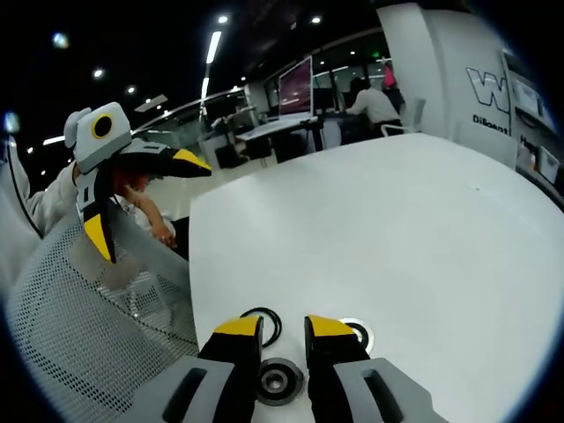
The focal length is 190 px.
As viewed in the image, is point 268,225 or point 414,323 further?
point 268,225

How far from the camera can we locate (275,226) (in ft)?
0.96

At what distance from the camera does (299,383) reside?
3.82 inches

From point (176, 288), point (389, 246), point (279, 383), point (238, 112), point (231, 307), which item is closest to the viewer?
point (279, 383)

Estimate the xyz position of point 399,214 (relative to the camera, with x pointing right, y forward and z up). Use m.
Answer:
(0.181, 0.253, 0.014)

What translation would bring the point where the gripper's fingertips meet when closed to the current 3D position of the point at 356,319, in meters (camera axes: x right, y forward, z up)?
(0.055, 0.005, -0.017)

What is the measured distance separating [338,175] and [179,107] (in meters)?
5.50

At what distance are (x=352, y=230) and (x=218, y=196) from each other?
330 mm

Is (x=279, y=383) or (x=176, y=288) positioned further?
(x=176, y=288)

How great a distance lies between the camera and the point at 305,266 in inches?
8.41

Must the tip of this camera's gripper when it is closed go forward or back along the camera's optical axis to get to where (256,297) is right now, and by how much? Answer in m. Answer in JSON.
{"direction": "forward", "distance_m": 0.065}

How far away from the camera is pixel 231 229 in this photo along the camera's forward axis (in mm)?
309

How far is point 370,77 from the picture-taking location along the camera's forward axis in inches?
90.72

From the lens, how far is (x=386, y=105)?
148.4 centimetres

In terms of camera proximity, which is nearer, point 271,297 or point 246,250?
point 271,297

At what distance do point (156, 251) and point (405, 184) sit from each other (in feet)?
1.54

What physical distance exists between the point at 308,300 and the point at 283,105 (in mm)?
857

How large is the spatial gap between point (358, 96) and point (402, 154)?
1575mm

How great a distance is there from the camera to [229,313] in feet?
0.58

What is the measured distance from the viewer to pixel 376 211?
10.70 inches

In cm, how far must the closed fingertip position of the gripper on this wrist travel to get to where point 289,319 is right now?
4.8

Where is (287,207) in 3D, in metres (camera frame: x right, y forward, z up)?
(0.006, 0.331, 0.029)

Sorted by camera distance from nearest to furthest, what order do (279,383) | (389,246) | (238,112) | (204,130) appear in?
(279,383) → (389,246) → (238,112) → (204,130)

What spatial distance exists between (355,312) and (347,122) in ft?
6.86

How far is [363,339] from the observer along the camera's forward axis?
11.3 centimetres

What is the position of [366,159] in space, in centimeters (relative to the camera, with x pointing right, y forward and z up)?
(23.3, 47.4, 18.5)

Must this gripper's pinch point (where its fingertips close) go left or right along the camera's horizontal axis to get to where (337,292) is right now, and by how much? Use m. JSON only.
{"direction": "right", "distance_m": 0.050}
